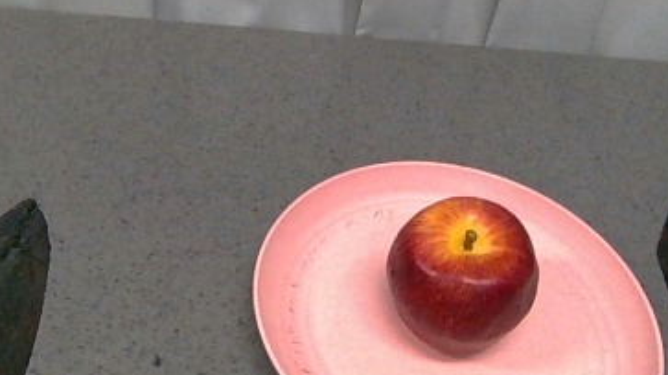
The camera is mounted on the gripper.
1. Which direction, right or left, would a robot push the apple at (462, 272) to get it to the plate at (335, 320)?
A. left
B. right
A.
2. Picture the gripper moving 120 millimetres forward the way it points: would its fingertips end up past the plate at (335, 320)?
A. No
B. Yes
A.
